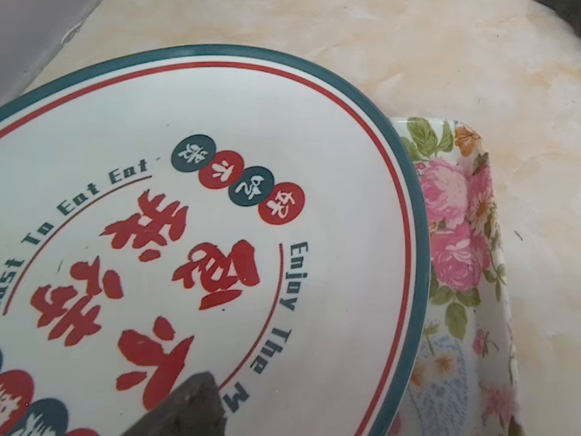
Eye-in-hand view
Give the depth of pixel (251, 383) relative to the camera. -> 15.9 centimeters.
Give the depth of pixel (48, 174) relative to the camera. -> 21.6 centimeters.
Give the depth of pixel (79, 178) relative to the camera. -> 21.4 centimeters.
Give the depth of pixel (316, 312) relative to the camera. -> 15.9 centimeters.
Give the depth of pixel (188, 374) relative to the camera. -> 16.9 centimeters.
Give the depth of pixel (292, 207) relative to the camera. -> 18.6 centimeters.
